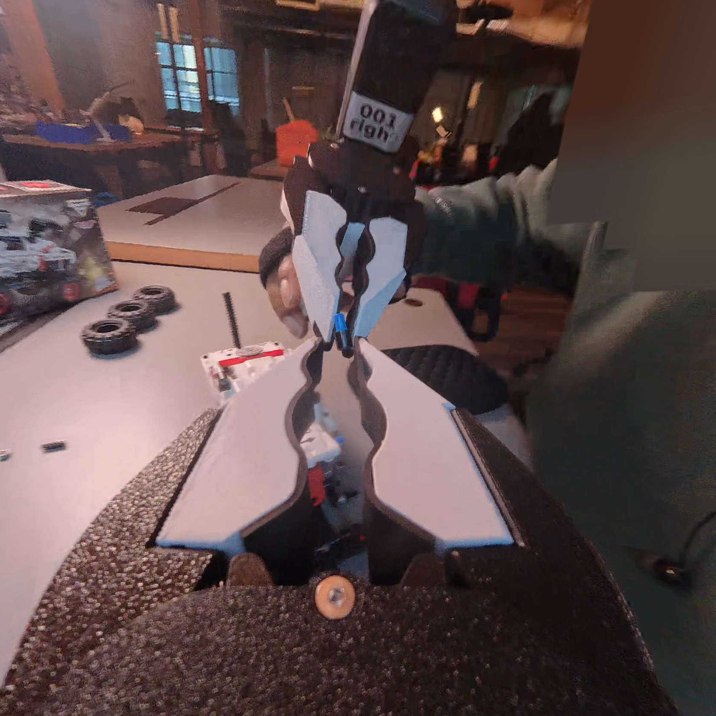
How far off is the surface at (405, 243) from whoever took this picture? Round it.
~21cm

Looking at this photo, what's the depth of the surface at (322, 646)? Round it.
~4cm

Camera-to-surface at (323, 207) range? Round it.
~20cm

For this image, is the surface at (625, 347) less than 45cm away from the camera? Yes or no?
Yes

